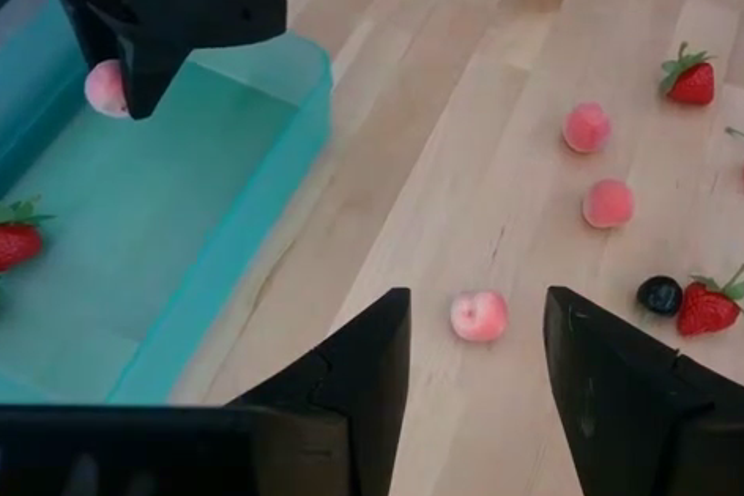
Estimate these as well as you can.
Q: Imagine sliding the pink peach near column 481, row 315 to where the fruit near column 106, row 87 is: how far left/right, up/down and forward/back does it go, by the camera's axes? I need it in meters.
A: 0.214 m left / 0.131 m up / 0.005 m back
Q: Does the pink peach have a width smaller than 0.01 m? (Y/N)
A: N
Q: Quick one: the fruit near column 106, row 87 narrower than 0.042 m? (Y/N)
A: Y
